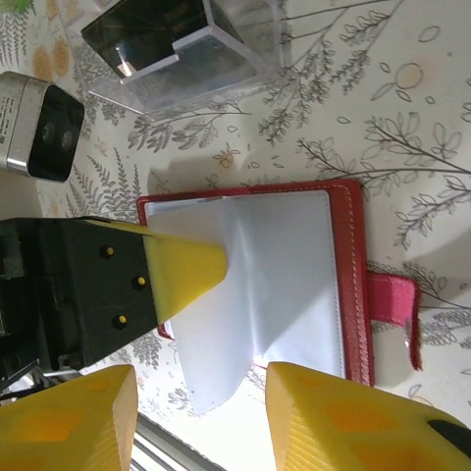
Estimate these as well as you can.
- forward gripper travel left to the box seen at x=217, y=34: 9.2 cm
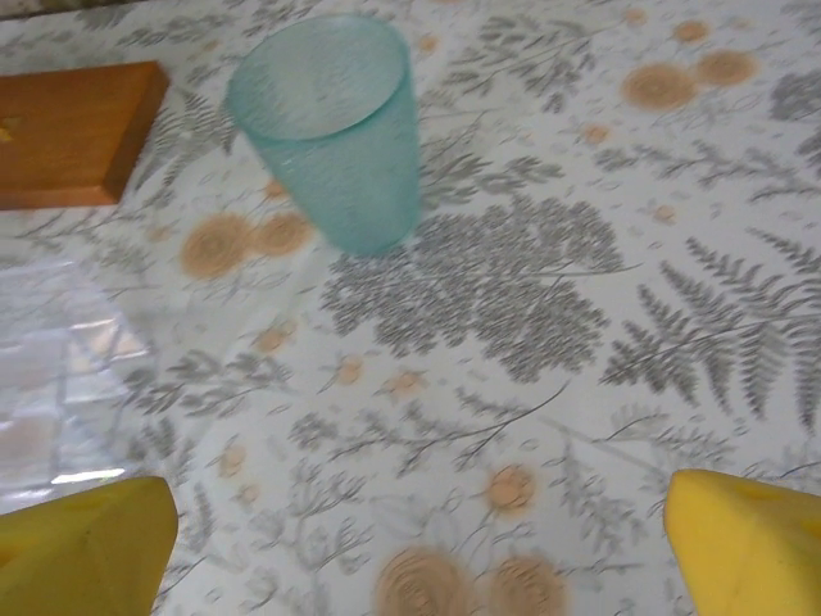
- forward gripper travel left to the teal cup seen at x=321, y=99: 19.4 cm
